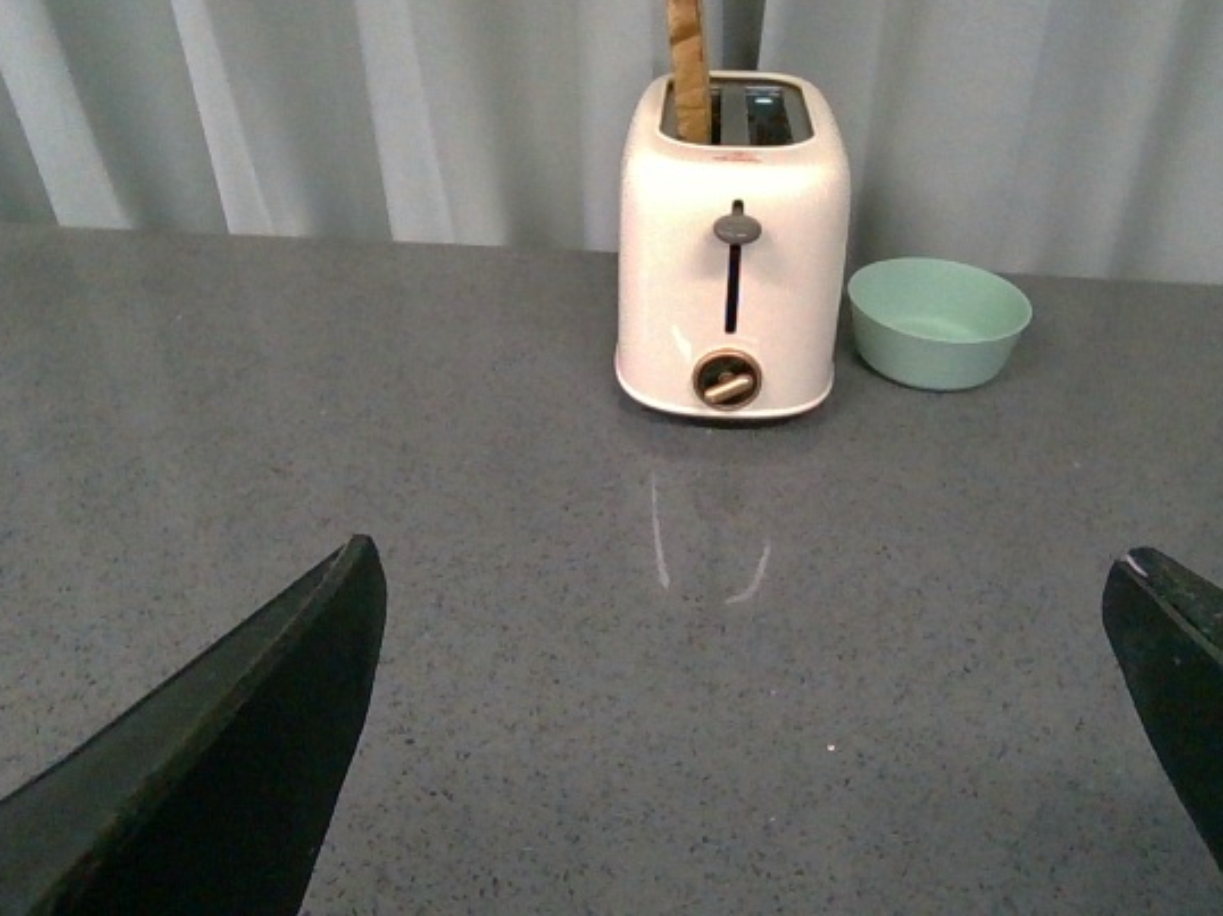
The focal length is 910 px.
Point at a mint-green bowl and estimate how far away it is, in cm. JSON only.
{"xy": [958, 342], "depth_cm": 56.1}
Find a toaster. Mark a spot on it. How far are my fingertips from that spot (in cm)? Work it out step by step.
Where the fingertips would meet: at (735, 574), depth ~ 10.2 cm
Toaster: at (735, 221), depth ~ 46.2 cm
Ahead = object depth - fingertip depth = 46.2 - 10.2 = 36.0 cm
Right of the fingertips ~ 3.1 cm
Down from the fingertips ~ -10.3 cm
Distance = sqrt(ahead**2 + right**2 + down**2) = sqrt(36.0**2 + 3.1**2 + (-10.3)**2) = 37.6 cm
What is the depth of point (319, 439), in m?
0.54
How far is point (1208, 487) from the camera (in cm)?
51.4
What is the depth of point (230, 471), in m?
0.52
